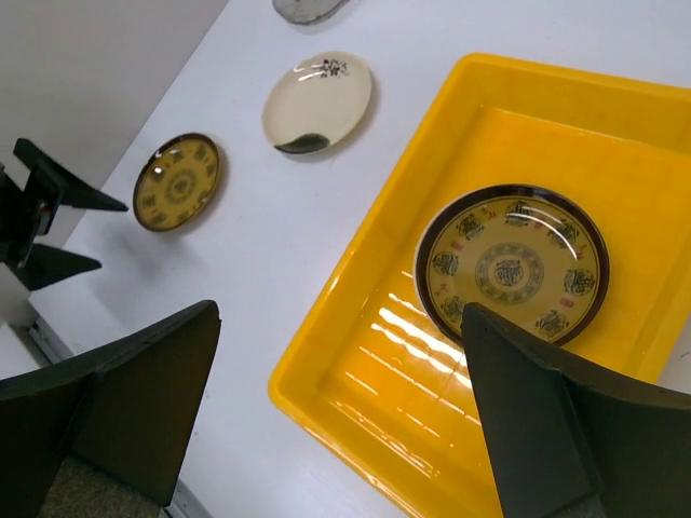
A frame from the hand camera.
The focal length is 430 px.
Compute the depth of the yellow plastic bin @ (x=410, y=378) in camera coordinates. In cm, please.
about 38.0 cm
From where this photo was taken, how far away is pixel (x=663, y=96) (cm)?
about 31.8 cm
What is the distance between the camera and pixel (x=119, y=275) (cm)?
about 57.9 cm
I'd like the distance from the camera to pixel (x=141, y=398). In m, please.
about 0.096 m
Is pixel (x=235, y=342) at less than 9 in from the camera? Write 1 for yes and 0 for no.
0
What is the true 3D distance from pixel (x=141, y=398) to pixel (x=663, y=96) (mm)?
about 391 mm
